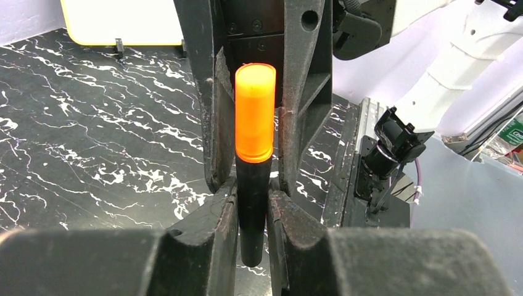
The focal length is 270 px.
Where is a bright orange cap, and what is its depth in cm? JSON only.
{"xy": [255, 89], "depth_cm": 9.3}
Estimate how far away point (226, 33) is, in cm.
15.4
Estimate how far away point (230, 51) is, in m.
0.159
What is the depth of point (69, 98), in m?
0.480
